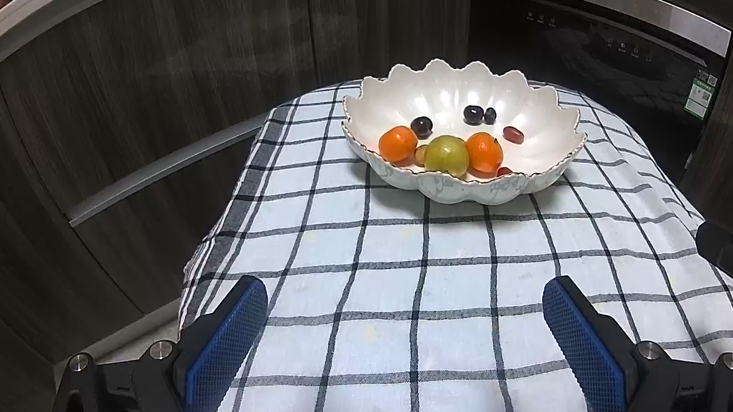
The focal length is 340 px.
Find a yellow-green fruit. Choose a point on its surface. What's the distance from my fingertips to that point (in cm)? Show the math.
Where the fingertips would meet: at (404, 270), depth ≈ 13.1 cm
Yellow-green fruit: at (447, 151), depth ≈ 34.9 cm
Forward = object depth − fingertip depth = 34.9 − 13.1 = 21.8 cm
Right of the fingertips ≈ 4.3 cm
Down from the fingertips ≈ -6.5 cm
Total distance = √(forward² + right² + down²) = √(21.8² + 4.3² + (-6.5)²) = 23.2 cm
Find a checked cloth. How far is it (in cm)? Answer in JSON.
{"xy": [407, 384], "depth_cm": 20.6}
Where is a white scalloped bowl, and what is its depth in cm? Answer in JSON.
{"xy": [441, 90], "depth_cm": 49.4}
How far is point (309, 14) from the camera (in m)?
0.564
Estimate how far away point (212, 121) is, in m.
0.544
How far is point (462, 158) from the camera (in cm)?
35.4
